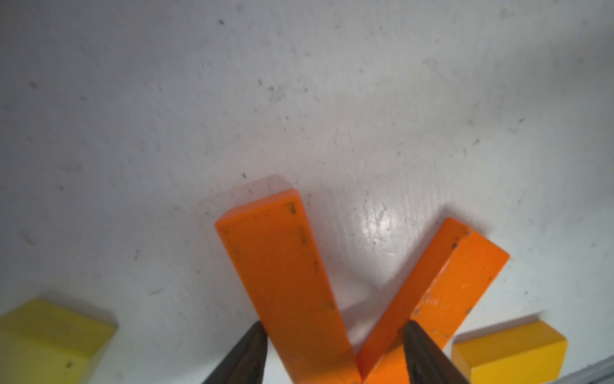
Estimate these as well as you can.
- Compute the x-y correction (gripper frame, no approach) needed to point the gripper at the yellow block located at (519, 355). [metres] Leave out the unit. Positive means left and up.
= -0.104, -0.031
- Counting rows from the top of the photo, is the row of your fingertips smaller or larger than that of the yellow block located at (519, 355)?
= smaller
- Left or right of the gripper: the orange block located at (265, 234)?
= left
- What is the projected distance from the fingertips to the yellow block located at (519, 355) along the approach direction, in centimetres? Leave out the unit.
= 0.5
